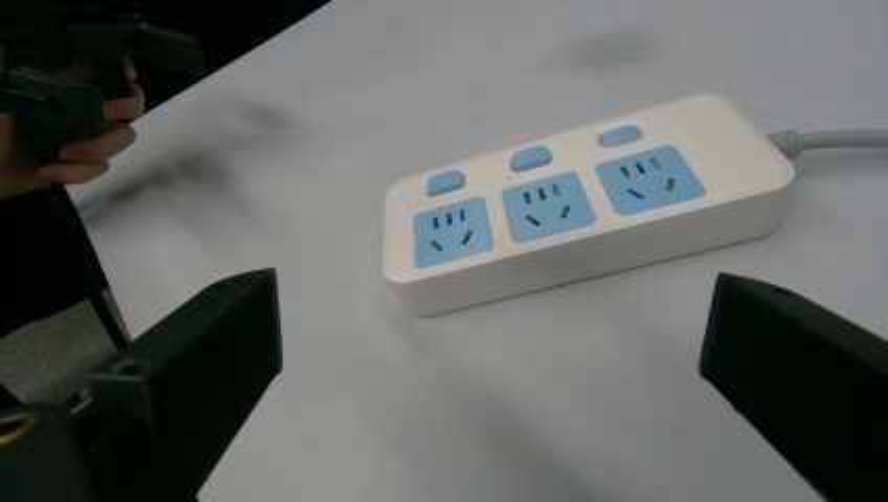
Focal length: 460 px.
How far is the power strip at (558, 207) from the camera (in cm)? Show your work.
Real size ~ 16.5 cm
Endpoints: (383, 251), (780, 152)
Size in the image = sqrt((780 - 383)**2 + (251 - 152)**2) = 409 px
Depth = focal length * real size / size in the image = 460 * 16.5 / 409 = 18.6 cm
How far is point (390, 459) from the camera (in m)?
0.175
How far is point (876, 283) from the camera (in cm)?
16.0
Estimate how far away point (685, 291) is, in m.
0.181
